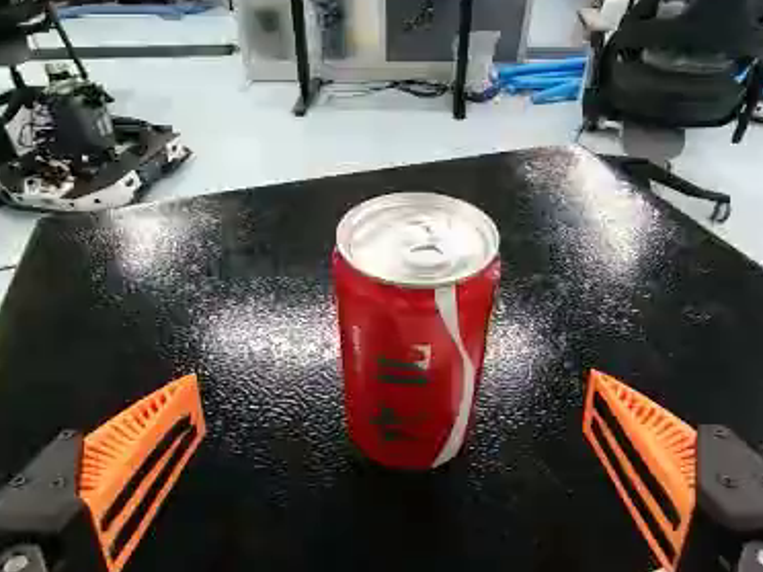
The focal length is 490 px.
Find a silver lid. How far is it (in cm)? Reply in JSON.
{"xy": [403, 238], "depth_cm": 16.1}
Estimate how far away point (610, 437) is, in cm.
16.2
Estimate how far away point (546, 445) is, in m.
0.221
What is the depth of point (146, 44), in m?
3.786
